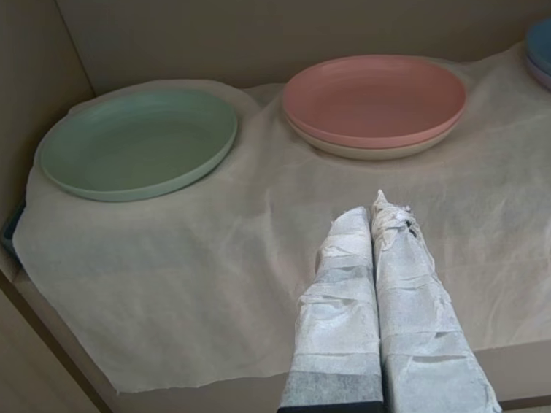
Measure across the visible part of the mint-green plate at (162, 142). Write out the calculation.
Actual size ~ 19.9 cm
Opposite edges: (35, 155), (236, 135)
Size in pixels = sqrt((236 - 35)**2 + (155 - 135)**2) = 202 px
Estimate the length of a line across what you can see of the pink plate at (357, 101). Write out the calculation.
Actual size ~ 18.4 cm
Opposite edges: (283, 101), (465, 101)
Size in pixels = 465 - 283 = 182 px
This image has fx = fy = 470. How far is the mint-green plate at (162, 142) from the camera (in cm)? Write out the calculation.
Distance = focal length * actual size / size in pixels = 470 * 19.9 / 202 = 46.3 cm
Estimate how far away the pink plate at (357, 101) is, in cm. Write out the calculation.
Distance = focal length * actual size / size in pixels = 470 * 18.4 / 182 = 47.5 cm
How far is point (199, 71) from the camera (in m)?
0.650
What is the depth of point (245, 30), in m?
0.620
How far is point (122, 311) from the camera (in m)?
0.477
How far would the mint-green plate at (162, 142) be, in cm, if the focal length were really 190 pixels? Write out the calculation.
Distance = focal length * actual size / size in pixels = 190 * 19.9 / 202 = 18.7 cm
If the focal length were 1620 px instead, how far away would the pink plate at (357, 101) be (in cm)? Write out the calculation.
Distance = focal length * actual size / size in pixels = 1620 * 18.4 / 182 = 163.8 cm
